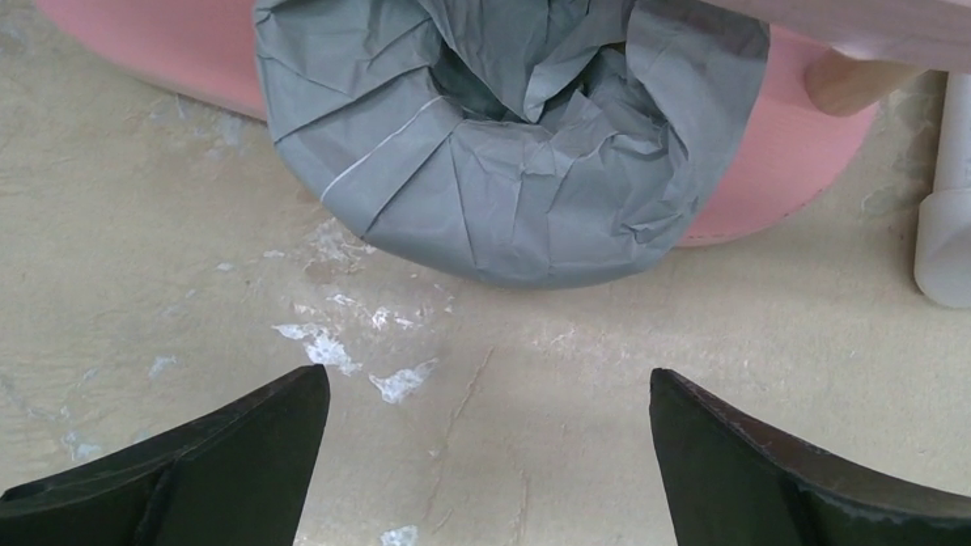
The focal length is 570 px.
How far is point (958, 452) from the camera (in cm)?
26.1
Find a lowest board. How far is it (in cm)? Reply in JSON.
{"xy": [149, 34], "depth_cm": 23.8}
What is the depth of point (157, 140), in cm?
26.2
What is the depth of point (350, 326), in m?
0.257
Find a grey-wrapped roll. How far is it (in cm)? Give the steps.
Position in the image: (509, 126)
Endpoints: (270, 128), (745, 128)
Size in the image = 745 − 270 = 475 px
Actual size ≈ 10.1 cm
Distance from the camera = focal length × actual size / size in the image = 570 × 10.1 / 475 = 12.1 cm
